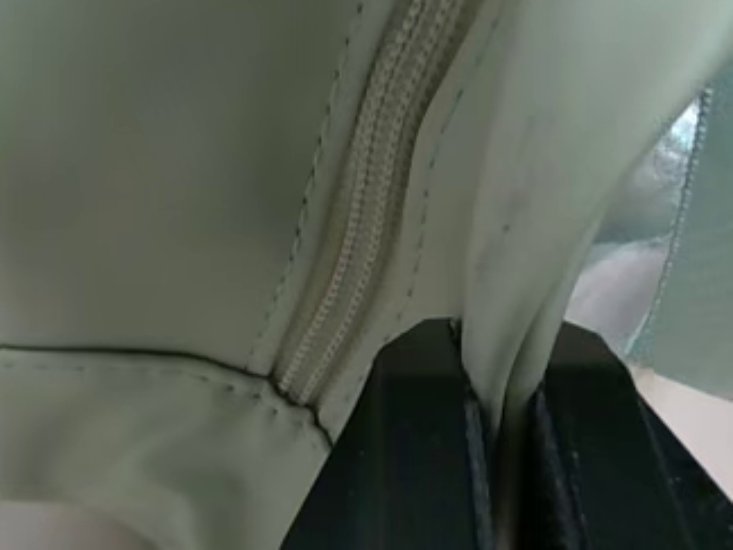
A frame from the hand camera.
- Let me know whether pixel (x=326, y=413) is farther from the camera than 0.053 meters.
= Yes.
- Camera distance of pixel (x=473, y=465), in metres? Leave out the unit.
= 0.066
- Of pixel (x=195, y=451) and pixel (x=182, y=143), which lies nearer to the camera?
= pixel (x=182, y=143)
- how far pixel (x=473, y=465) from pixel (x=663, y=456)
Give it in metres. Leave out the unit.
= 0.014
- What's the camera's distance to pixel (x=304, y=322), in metres? Leave out the unit.
= 0.116
- How far is it from pixel (x=494, y=320) over to pixel (x=326, y=413), in metres? Leave out the unit.
= 0.049
- Report the depth value at pixel (x=663, y=456). Give it in metres. Leave out the unit.
= 0.066
- how far is it pixel (x=195, y=451) to pixel (x=182, y=143)
Give it in metres. Leave out the unit.
= 0.049
